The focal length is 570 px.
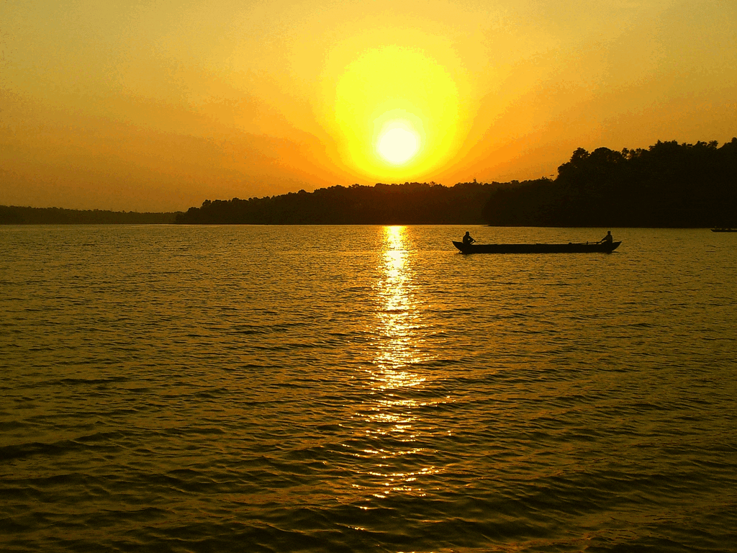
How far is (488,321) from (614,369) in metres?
11.0

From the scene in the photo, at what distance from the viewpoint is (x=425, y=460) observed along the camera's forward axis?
492 inches

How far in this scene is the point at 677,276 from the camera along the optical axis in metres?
52.3

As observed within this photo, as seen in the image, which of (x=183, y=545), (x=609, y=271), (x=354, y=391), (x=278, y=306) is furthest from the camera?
(x=609, y=271)

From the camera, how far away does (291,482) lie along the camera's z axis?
11438mm

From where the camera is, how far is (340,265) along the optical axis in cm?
7744

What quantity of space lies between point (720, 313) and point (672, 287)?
1320cm

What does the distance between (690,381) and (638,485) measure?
8.88m

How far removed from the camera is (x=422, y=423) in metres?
14.9

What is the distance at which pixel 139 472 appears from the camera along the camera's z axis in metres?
11.9

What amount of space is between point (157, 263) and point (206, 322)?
48499 mm

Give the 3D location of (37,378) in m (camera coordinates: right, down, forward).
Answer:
(-11.04, 3.40, 18.98)

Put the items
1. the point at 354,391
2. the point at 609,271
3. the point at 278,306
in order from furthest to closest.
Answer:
1. the point at 609,271
2. the point at 278,306
3. the point at 354,391

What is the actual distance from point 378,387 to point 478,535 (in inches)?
347

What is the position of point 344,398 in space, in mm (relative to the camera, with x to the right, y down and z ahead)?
(-718, 3634, 16938)

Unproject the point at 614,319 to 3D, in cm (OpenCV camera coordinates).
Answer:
(1340, 234, 3100)

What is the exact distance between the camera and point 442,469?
12.0m

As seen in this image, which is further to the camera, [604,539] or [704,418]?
[704,418]

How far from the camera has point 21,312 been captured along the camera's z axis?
3288cm

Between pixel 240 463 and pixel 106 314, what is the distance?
23.9 m

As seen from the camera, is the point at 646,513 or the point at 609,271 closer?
the point at 646,513

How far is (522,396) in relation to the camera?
1714 cm

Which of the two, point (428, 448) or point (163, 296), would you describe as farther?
point (163, 296)
